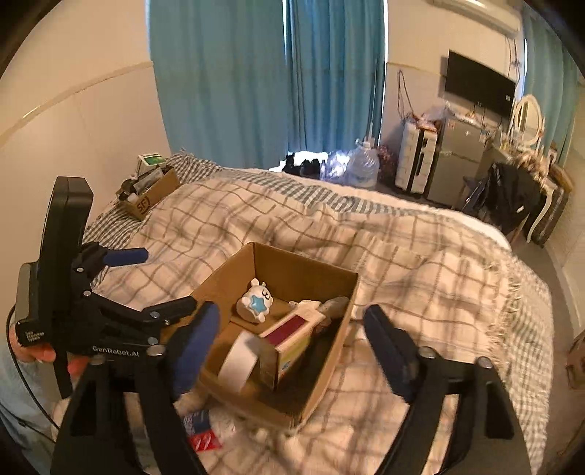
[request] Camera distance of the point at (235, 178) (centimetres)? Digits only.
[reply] 54.9
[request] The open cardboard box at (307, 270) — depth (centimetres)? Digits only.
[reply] 33.8
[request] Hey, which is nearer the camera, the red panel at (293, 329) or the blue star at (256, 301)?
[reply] red panel
